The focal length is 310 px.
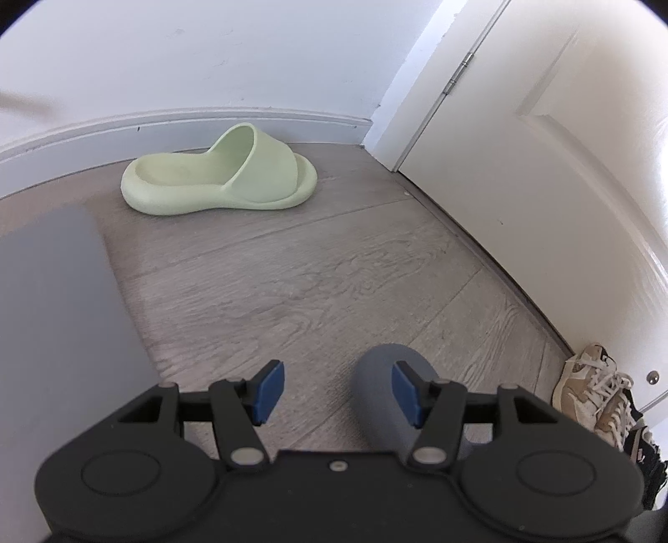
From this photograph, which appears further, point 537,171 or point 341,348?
point 537,171

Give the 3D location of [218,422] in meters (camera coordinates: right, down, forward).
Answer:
(-0.031, 0.034, 0.071)

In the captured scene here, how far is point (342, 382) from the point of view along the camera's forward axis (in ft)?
0.840

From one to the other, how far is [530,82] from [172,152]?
58.9 centimetres

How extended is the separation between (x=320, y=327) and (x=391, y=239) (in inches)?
8.29

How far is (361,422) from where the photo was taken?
23.4 centimetres

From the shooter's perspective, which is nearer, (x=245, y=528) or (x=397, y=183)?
(x=245, y=528)

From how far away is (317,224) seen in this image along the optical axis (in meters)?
0.380

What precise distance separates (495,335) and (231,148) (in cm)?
44.0

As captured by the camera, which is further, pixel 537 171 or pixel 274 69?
pixel 537 171

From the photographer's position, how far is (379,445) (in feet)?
0.713

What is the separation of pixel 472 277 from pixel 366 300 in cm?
25.4

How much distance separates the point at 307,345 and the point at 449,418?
0.199 m

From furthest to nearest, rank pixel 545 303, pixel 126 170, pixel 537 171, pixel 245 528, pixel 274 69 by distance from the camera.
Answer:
1. pixel 545 303
2. pixel 537 171
3. pixel 274 69
4. pixel 126 170
5. pixel 245 528

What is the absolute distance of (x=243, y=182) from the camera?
30.5 centimetres

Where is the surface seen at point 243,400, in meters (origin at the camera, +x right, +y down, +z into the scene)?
(-0.031, 0.035, 0.092)

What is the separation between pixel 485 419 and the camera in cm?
8.5

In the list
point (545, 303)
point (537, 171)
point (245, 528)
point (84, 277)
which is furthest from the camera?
point (545, 303)

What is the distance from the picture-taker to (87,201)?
0.233 metres

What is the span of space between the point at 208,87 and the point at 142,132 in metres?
0.104

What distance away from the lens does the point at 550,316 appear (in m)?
0.508

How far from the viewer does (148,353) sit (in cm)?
19.1

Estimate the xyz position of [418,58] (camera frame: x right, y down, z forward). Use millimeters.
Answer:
(158, -465, 485)
